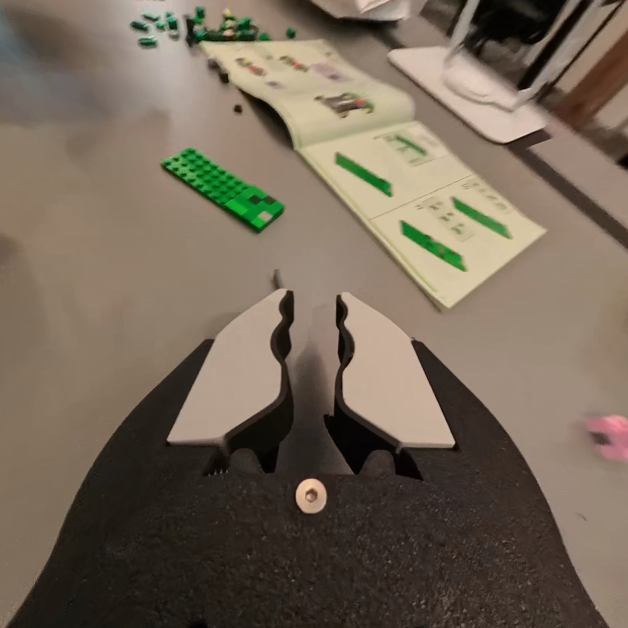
Question: What's the distance from my viewpoint to pixel (291, 399)? Roughly is fine.
Answer: Close to 8 centimetres.

Question: In this image, is pixel (29, 298) over 7.1 centimetres away from the camera?
Answer: Yes.

Question: Would you say pixel (352, 577) or pixel (218, 362) is farther from the camera?
Answer: Pixel (218, 362) is more distant.

Question: distance camera pixel (96, 195)
Roughly is fine.
Answer: Estimated at 18 centimetres.

Question: Camera distance of pixel (38, 129)? Roughly is fine.
Answer: Close to 20 centimetres.

